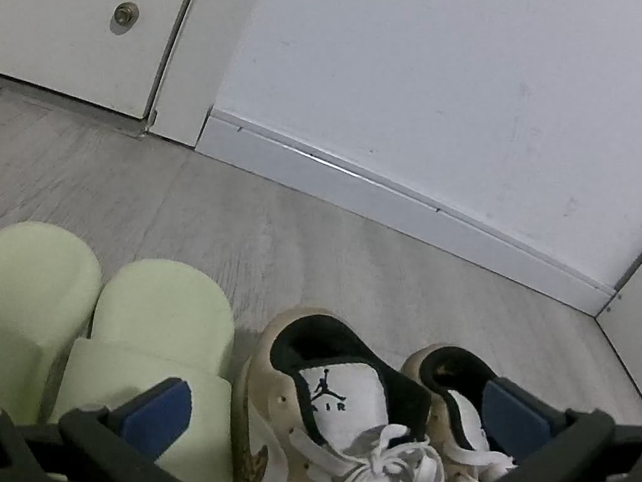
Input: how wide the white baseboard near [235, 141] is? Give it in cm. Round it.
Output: 6 cm.
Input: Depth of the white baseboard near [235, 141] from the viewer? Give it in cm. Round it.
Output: 53 cm.
